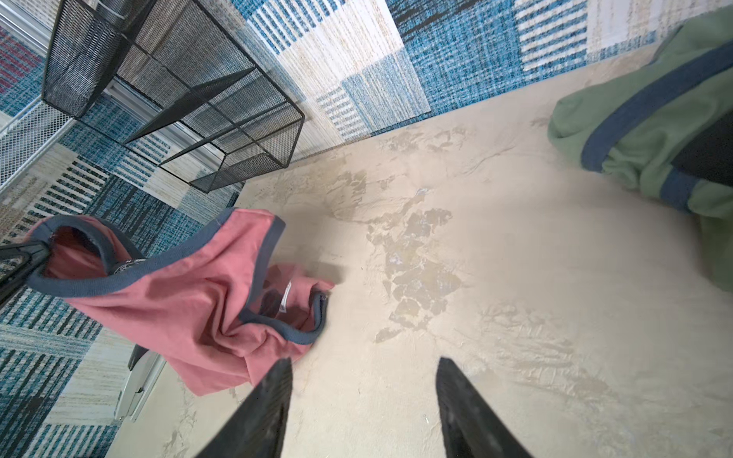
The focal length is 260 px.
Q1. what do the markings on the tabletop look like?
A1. It has irregular, cracked-looking patches on a beige surface.

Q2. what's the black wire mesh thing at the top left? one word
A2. Organizer

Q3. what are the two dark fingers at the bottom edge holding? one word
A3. Nothing

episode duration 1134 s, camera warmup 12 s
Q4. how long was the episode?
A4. The episode lasted 1134 s.

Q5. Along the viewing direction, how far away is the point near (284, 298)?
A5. 378 millimetres

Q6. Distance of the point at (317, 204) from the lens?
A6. 512 millimetres

